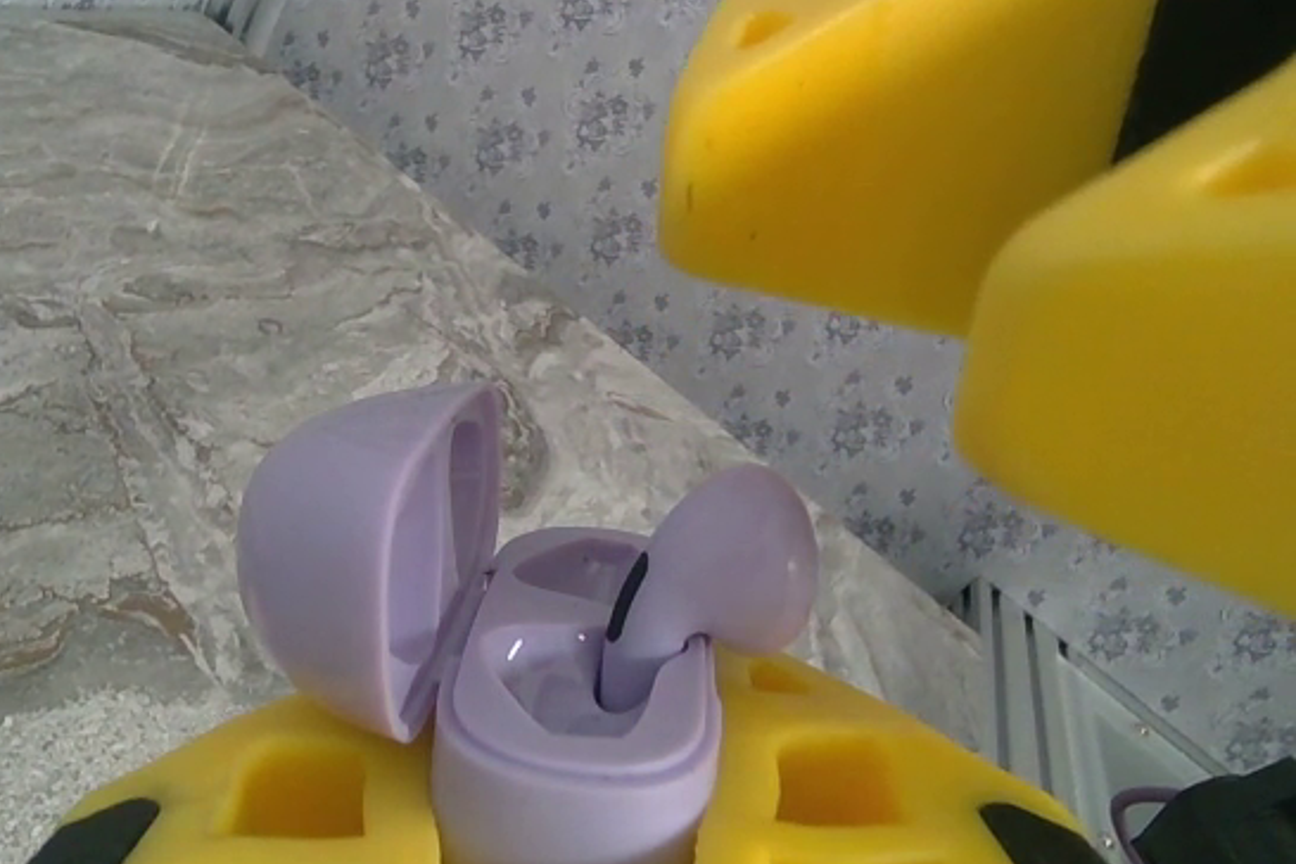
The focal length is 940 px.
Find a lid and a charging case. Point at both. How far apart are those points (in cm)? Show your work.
Lid: pixel (371, 513), depth ≈ 6.2 cm
Charging case: pixel (380, 596), depth ≈ 5.9 cm
Difference in the image plane ≈ 0.5 cm
Depth difference = 6.2 - 5.9 = 0.3 cm
Total distance = sqrt(difference in the image plane^2 + depth difference^2) = sqrt(0.5^2 + 0.3^2) = 0.6 cm
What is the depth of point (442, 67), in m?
0.725
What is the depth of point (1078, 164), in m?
0.097
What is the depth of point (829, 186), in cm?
8.4
